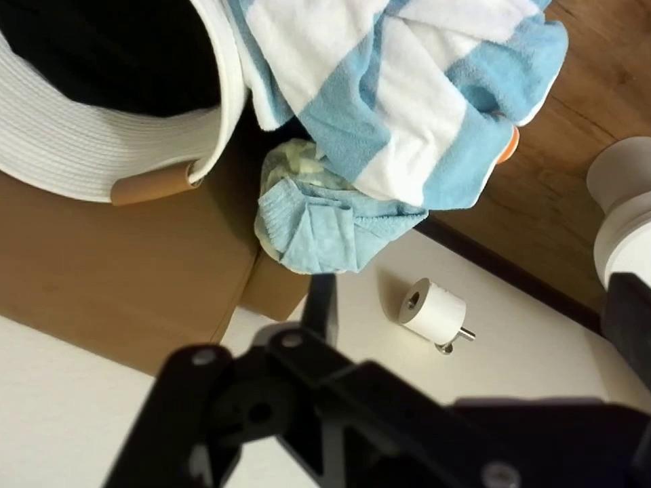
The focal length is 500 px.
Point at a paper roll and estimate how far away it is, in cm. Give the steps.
Pixel: (432, 311)
Edges: (405, 296), (461, 329)
Apparent span = √((461 − 405)² + (329 − 296)²) = 65 px
Real span ≈ 14.4 cm
Distance = focal length × real span ÷ apparent span = 500 × 14.4 ÷ 65 = 110.8 cm
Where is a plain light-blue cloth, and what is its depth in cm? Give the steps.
Pixel: (323, 230)
Edges: (260, 183), (377, 251)
Apparent span = √((377 − 260)² + (251 − 183)²) = 135 px
Real span ≈ 19.7 cm
Distance = focal length × real span ÷ apparent span = 500 × 19.7 ÷ 135 = 73.0 cm
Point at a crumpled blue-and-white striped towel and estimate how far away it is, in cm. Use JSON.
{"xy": [413, 101], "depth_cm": 54.2}
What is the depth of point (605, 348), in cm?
161.9
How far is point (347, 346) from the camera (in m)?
1.017
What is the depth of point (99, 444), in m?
0.661
